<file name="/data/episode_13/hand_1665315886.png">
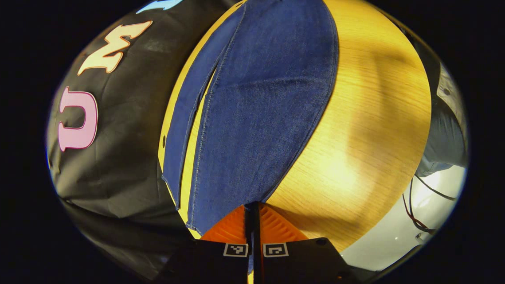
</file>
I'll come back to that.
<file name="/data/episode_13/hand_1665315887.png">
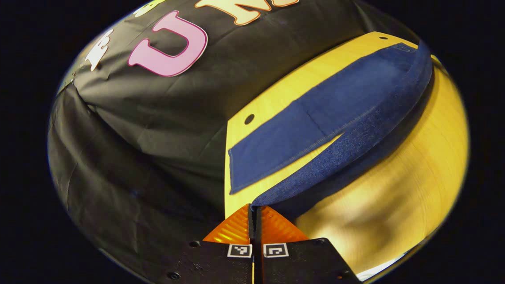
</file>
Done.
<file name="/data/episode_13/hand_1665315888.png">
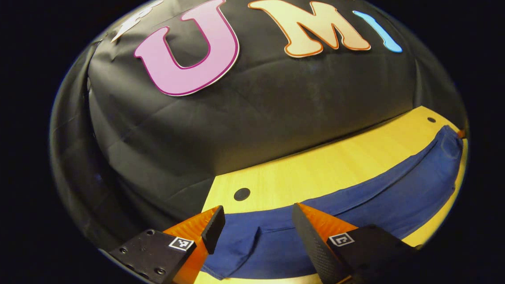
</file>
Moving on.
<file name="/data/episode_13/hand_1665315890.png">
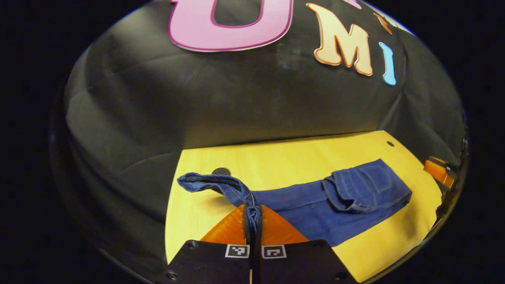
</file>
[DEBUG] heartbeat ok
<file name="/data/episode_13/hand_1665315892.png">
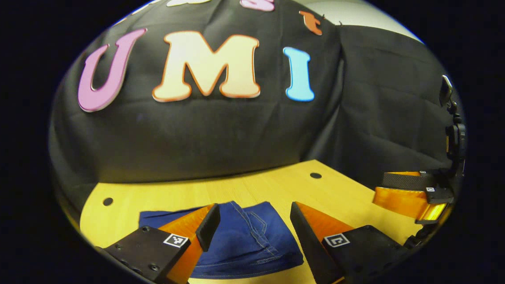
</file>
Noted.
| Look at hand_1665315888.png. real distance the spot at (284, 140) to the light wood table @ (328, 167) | 6.4 inches |
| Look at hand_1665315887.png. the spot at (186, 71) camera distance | 18.5 inches |
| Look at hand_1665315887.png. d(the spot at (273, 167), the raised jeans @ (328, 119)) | 7.5 inches |
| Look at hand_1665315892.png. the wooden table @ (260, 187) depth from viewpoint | 17.6 inches |
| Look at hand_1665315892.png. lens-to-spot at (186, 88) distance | 13.5 inches |
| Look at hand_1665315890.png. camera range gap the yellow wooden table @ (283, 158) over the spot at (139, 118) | 5.5 inches |
